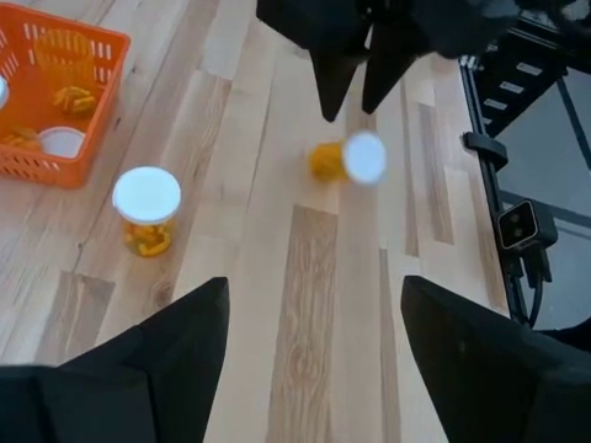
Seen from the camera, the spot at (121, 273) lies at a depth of 0.30m.
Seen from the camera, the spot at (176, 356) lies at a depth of 0.07m.
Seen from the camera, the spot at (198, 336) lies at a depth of 0.08m.
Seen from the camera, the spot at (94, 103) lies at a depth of 0.37m.
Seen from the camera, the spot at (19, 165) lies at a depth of 0.29m.
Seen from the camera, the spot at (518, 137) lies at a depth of 2.04m.
